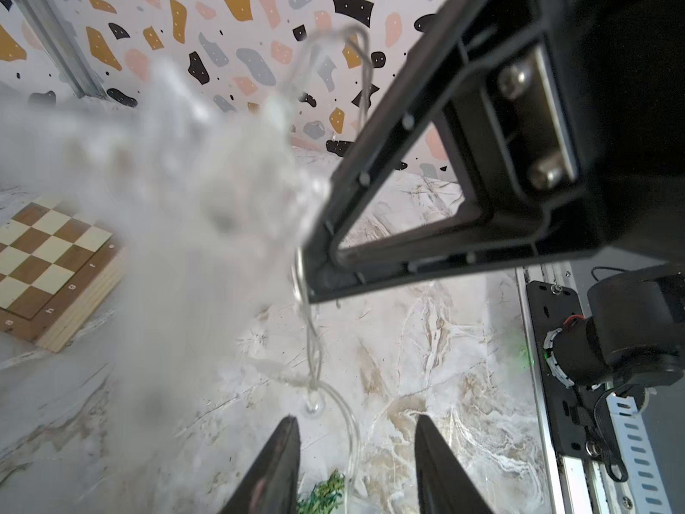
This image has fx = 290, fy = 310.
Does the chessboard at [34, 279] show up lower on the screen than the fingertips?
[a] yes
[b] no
[b] no
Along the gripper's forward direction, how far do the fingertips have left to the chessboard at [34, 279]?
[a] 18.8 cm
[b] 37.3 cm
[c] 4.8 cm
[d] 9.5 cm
[a] 18.8 cm
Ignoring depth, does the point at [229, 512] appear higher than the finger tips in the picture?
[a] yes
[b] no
[b] no
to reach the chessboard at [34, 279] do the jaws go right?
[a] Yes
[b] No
[b] No
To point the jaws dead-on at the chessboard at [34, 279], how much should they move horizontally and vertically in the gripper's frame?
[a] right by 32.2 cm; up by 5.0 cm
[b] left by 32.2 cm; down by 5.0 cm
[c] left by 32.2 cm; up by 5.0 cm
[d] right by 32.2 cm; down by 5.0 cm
[b] left by 32.2 cm; down by 5.0 cm
